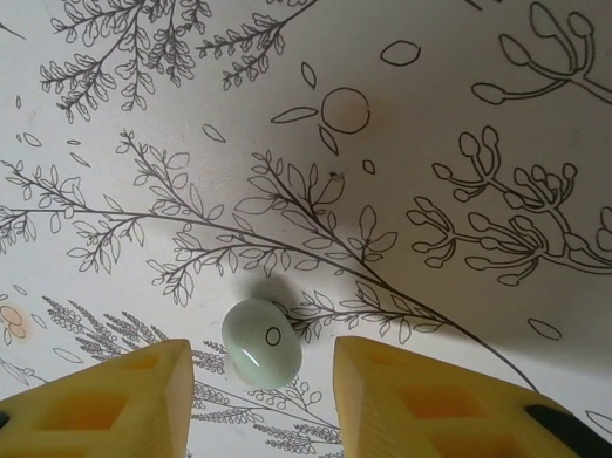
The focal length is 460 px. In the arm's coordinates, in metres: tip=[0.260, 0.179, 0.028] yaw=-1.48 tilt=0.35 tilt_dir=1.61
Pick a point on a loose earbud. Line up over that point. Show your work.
Loose earbud: pixel (260, 341)
Going straight down, the gripper lands at: (274, 334)
Error right in the image ≈ -0.003 m
Error up in the image ≈ -0.002 m
Image right, in the arm's axes = (cos(yaw), sin(yaw)) = (cos(-1.48), sin(-1.48)) = (0.091, -0.996)
Image up, in the arm's axes = (-sin(yaw), cos(yaw)) = (0.996, 0.091)
Move = error right * image right + error up * image up = -0.003 * (0.091, -0.996) + (-0.002) * (0.996, 0.091) = (-0.002, 0.003) m
Target = tip + move = (0.260, 0.179) + (-0.002, 0.003) = (0.258, 0.182) m
Distance to move = sqrt((-0.002)^2 + 0.003^2) = 0.004 m
Lined up before the move (within 0.02 m)? 0.004 < 0.02, so yes
